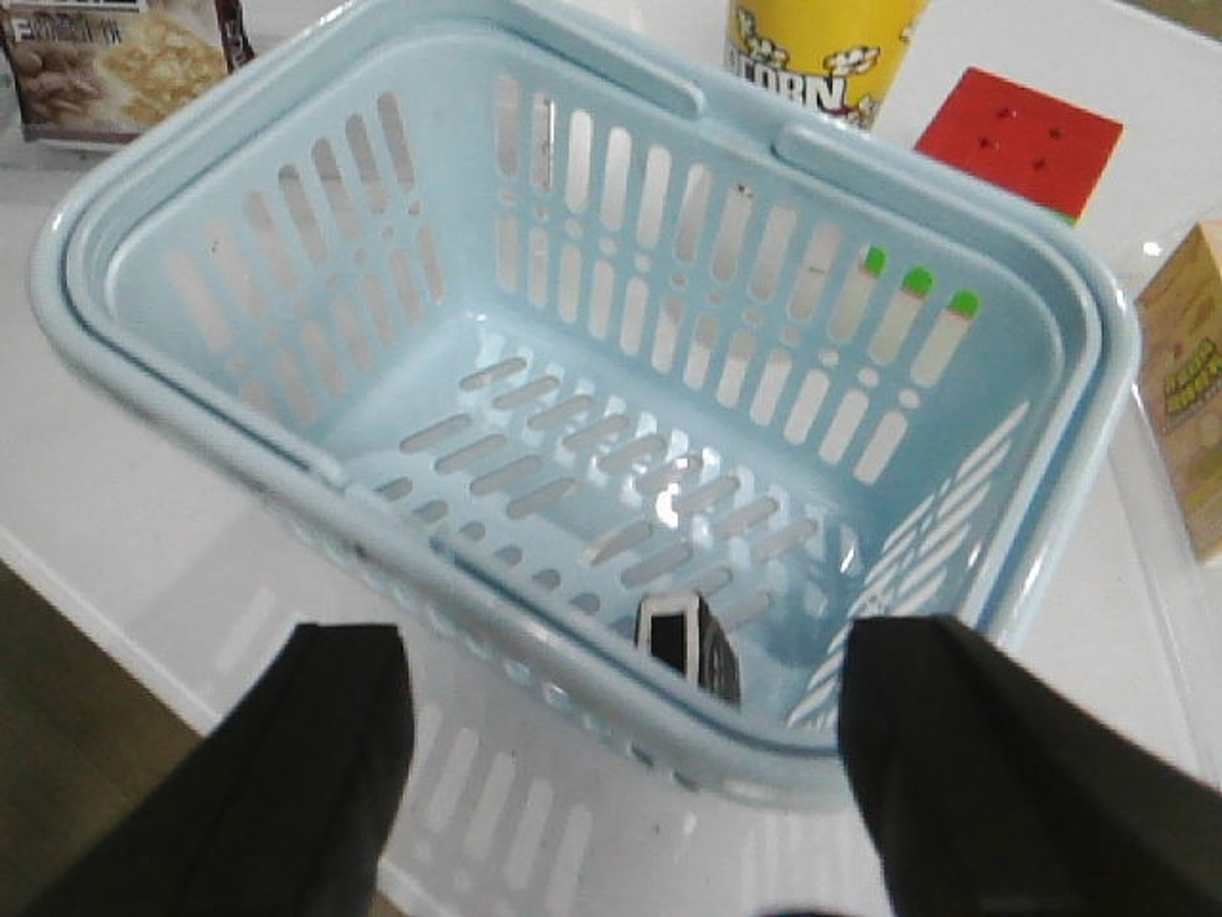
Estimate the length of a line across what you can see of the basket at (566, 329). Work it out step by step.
Actual size ≈ 30.4 cm
Opposite edges: (169, 122), (1035, 593)
Apparent size = √((1035 - 169)² + (593 - 122)²) = 986 px
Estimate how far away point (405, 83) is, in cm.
38.6
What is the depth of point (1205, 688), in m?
0.429
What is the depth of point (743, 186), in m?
0.368
